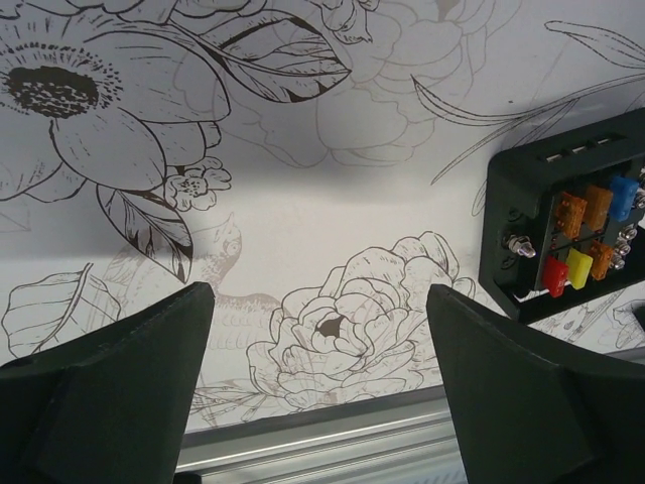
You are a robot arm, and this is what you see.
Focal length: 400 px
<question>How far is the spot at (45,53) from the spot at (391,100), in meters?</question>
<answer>They're about 0.111 meters apart.</answer>
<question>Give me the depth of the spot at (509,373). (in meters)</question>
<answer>I'd say 0.083 meters.</answer>
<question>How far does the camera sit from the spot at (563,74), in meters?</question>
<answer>About 0.162 meters from the camera.</answer>
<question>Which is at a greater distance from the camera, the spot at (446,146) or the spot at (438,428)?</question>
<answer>The spot at (438,428), it's more distant.</answer>
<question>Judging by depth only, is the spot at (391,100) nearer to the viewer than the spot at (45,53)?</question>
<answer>no</answer>
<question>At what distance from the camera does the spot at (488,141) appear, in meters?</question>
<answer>It's about 0.171 meters away.</answer>
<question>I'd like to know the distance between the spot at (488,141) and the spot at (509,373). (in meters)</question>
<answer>About 0.118 meters apart.</answer>
